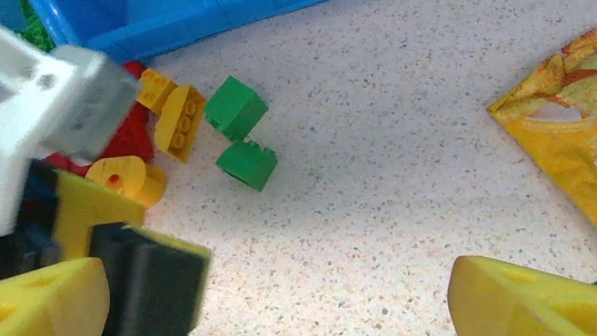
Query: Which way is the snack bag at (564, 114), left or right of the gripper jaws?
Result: Right
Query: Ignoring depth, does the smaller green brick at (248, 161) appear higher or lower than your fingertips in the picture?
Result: Higher
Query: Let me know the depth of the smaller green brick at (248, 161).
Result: 0.333 m
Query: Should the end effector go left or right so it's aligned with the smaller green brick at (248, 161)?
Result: Left
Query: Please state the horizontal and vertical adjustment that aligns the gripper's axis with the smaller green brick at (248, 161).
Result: Left by 0.019 m, down by 0.104 m
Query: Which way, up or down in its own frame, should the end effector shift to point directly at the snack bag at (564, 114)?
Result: Down
